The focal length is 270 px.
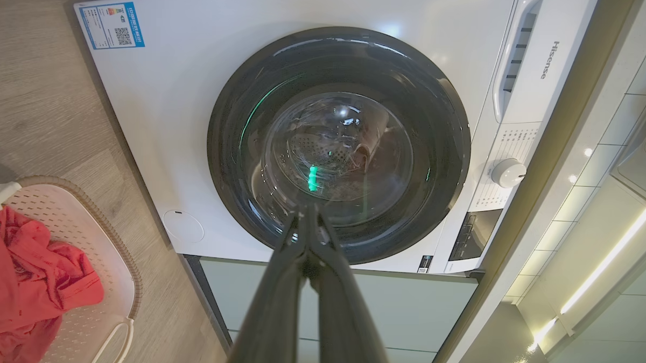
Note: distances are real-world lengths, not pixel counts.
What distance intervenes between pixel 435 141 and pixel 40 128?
0.66 m

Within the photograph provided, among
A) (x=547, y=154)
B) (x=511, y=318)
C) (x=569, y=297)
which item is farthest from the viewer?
(x=511, y=318)

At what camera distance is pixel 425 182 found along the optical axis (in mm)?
508

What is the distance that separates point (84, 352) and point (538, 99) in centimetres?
81.2

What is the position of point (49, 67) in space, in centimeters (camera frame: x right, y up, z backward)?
(-46.4, 19.4, -40.6)

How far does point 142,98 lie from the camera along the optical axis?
0.49 meters

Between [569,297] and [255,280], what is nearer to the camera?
[255,280]

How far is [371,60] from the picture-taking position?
39.1 centimetres

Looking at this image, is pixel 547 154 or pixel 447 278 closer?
pixel 547 154

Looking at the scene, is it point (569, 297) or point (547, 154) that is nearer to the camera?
point (547, 154)

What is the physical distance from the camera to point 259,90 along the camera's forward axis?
1.421 feet

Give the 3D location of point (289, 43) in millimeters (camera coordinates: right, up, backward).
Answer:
(-50, 204, -384)

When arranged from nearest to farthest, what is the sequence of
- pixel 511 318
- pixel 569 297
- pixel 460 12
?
pixel 460 12
pixel 569 297
pixel 511 318

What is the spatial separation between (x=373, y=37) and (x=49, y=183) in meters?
0.46

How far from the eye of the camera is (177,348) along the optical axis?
0.81m

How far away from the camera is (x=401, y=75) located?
39.8 centimetres

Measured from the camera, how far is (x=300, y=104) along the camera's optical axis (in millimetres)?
467

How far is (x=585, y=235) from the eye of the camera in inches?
42.74

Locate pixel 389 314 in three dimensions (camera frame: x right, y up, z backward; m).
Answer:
(0.202, -0.407, -0.807)

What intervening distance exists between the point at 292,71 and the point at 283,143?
0.15 m

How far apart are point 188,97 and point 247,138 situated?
0.13 meters

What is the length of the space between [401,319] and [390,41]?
77.7cm

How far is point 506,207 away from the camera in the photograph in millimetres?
545
